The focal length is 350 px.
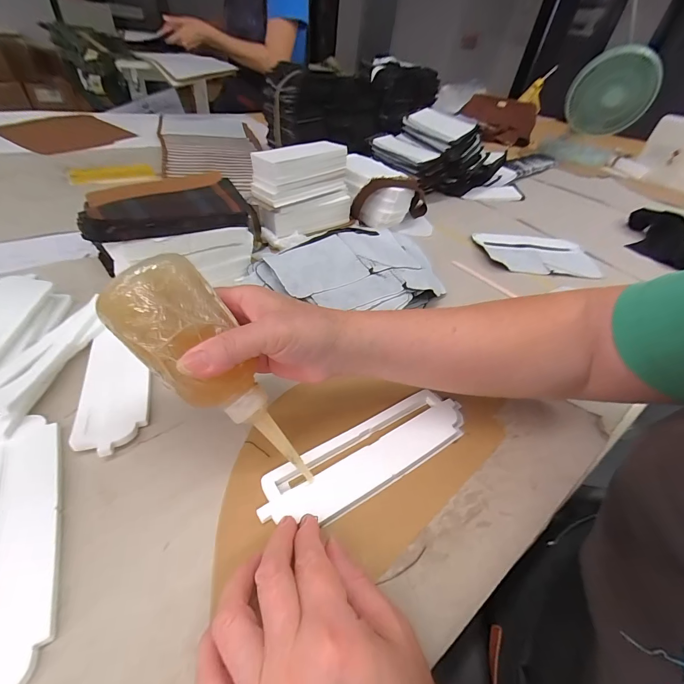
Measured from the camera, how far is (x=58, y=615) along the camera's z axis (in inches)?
7.66

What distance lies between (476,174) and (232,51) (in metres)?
1.128

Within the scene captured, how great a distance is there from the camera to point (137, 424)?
0.284m

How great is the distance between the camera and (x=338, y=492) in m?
0.259

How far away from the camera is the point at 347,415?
1.061 feet

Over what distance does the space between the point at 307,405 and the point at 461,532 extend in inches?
6.16

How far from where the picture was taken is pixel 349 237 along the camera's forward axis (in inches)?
18.21

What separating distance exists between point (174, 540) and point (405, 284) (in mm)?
321

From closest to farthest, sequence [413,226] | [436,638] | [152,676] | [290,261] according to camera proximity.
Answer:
1. [152,676]
2. [436,638]
3. [290,261]
4. [413,226]

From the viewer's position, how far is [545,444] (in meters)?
0.311

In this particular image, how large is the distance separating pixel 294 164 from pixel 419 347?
1.194 ft

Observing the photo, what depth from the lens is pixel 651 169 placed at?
3.419ft

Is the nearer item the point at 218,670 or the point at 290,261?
the point at 218,670

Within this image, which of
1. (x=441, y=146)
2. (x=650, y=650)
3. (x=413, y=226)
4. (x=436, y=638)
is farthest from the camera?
(x=441, y=146)

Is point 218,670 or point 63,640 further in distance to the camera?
point 63,640

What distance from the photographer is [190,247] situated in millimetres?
391

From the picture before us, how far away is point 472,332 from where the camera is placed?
0.878ft

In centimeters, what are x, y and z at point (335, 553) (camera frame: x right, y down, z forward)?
(-0.4, 12.9, 21.0)

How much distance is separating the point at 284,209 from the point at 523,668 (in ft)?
1.876

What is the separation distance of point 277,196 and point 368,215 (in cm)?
18.3

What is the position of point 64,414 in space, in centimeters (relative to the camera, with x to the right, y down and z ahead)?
(-23.5, 6.1, 29.3)

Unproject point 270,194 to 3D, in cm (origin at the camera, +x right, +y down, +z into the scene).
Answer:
(-10.3, -21.4, 50.2)
